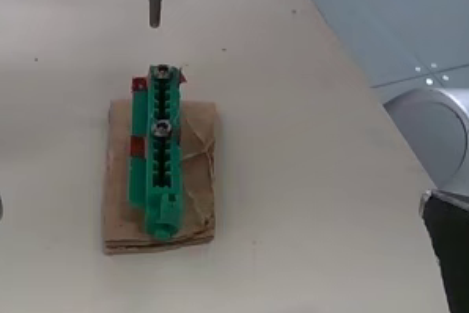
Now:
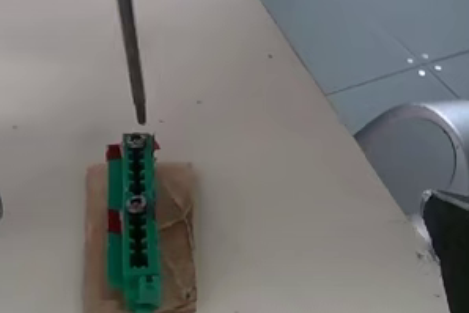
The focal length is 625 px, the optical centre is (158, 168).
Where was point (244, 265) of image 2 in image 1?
[263, 198]
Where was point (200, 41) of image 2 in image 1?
out of view
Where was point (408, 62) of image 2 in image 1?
[416, 70]
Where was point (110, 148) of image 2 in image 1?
[136, 81]
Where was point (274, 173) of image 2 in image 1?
[295, 118]
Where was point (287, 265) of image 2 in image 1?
[305, 201]
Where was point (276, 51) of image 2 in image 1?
[301, 7]
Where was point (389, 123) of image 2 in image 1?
[401, 107]
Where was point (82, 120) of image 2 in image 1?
[107, 58]
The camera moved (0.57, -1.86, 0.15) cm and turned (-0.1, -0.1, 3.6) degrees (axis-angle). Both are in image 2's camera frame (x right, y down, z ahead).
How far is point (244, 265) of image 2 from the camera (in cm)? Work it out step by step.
In image 1: (263, 198)
Lens distortion: small
Without the rotation = (263, 198) rotated by (0.1, 0.1, -3.6) degrees = (266, 190)
Shift in y = 190 - 265 = -75 px
Pixels from centre = 190 - 168 = 22 px
Depth = (focal length * move down - pixels from centre * move ahead) / shift = (625 * (-1.86) - 22 * 0.15) / (-75) = (-1162.5 - 3.3) / (-75) = -1165.8 / (-75) = 15.5 cm
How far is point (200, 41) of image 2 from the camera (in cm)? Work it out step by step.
In image 1: out of view, so can't triangulate
Depth by eye: about 21.7 cm
